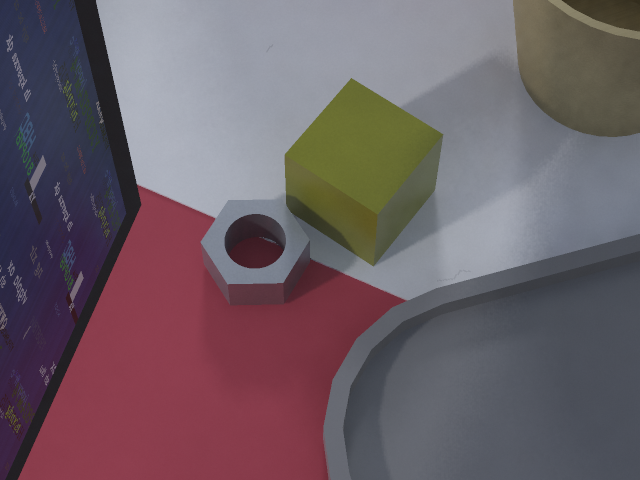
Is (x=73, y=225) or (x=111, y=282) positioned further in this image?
(x=111, y=282)

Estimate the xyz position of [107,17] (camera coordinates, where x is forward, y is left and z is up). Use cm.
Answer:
(54.8, 8.1, 8.5)

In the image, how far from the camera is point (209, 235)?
0.485 metres

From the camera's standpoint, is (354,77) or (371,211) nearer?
(371,211)

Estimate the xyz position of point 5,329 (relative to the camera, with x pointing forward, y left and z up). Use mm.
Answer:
(319, 70, -20)

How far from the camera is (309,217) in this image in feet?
1.645

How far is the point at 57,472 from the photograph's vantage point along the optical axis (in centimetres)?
46.5

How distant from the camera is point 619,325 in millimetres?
485

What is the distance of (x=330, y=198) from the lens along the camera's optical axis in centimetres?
47.9

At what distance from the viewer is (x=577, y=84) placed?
0.490 metres

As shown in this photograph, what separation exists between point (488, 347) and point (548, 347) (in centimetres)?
2.0

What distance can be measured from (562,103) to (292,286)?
0.117m

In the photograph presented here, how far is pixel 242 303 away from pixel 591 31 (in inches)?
5.81

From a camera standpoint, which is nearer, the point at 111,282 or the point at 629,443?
the point at 629,443

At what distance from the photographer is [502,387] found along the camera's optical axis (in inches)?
18.69

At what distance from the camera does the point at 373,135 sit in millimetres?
479

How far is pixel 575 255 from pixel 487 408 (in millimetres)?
62
